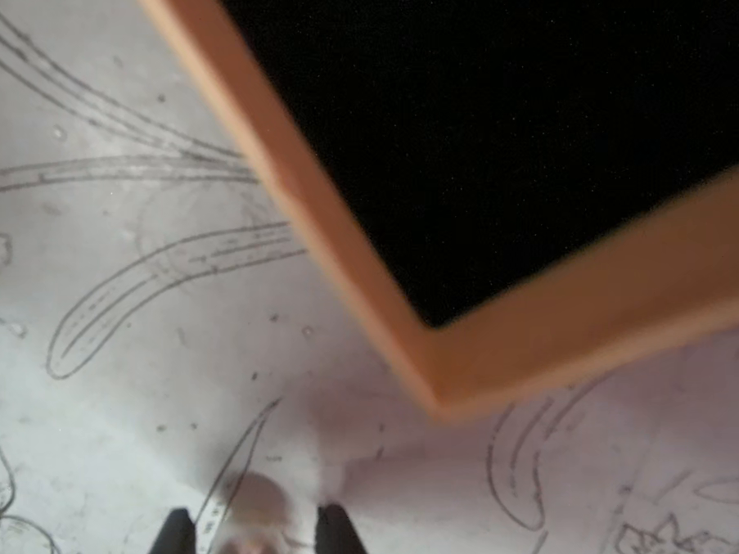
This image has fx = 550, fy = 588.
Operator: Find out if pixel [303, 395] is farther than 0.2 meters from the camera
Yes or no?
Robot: No.
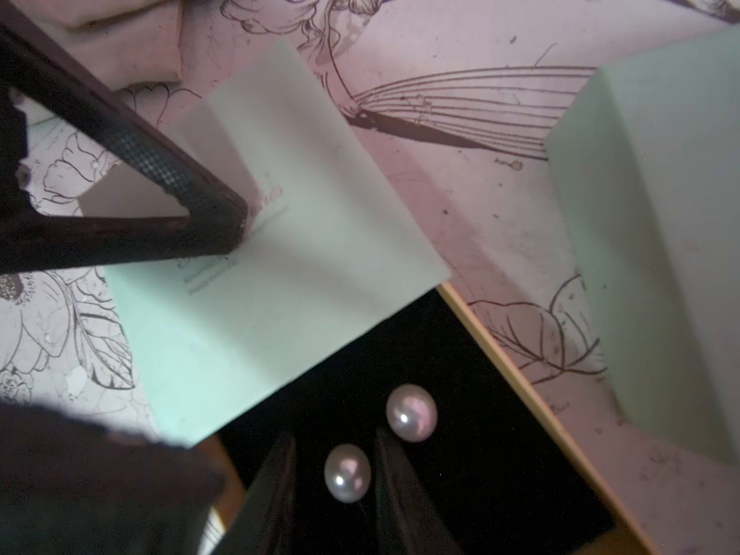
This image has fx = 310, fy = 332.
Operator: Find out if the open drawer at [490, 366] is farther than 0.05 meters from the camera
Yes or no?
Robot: Yes.
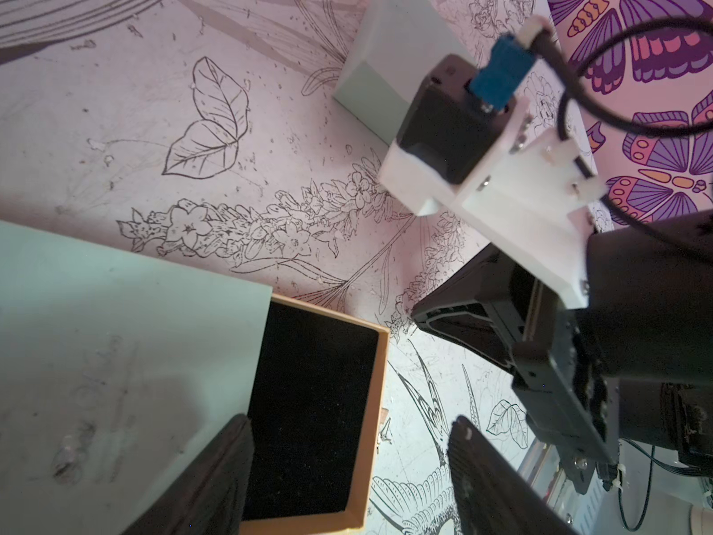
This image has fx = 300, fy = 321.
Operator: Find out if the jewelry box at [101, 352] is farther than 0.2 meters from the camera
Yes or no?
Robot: No.
